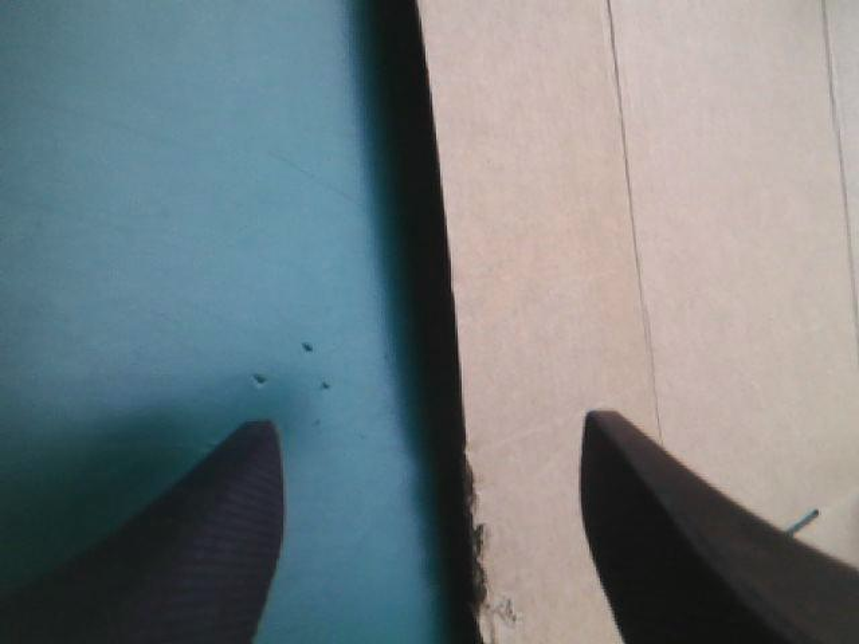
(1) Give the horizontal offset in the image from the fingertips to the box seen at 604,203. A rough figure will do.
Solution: It comes to 61 millimetres right.
